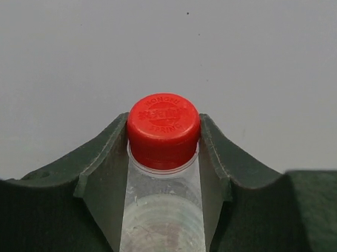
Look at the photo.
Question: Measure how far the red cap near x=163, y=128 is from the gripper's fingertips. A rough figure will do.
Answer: The red cap near x=163, y=128 is 0.02 m away.

